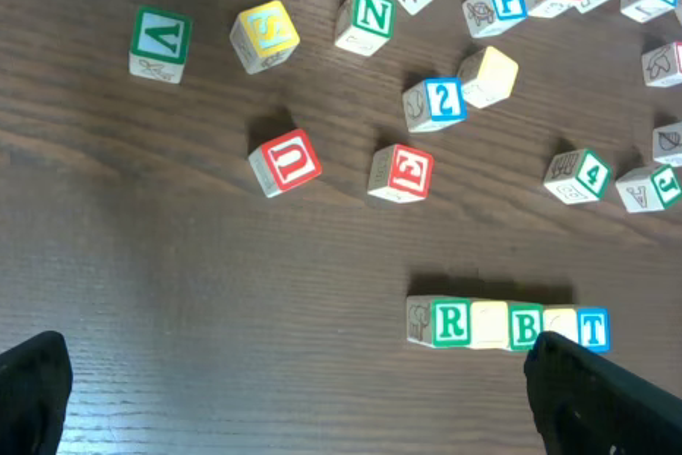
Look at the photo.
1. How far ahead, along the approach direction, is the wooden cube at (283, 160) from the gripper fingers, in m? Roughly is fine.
roughly 0.19 m
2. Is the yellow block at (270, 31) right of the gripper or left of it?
left
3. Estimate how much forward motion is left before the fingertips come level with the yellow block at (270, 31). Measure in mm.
roughly 230 mm
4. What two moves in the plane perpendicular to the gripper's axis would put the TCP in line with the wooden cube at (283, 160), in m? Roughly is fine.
left 0.01 m, down 0.03 m
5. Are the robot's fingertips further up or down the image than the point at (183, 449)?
up
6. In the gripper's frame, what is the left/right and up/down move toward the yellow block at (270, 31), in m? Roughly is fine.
left 0.01 m, up 0.03 m
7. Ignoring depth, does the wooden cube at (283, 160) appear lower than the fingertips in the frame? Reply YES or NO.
NO
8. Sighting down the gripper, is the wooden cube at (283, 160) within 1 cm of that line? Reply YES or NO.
NO
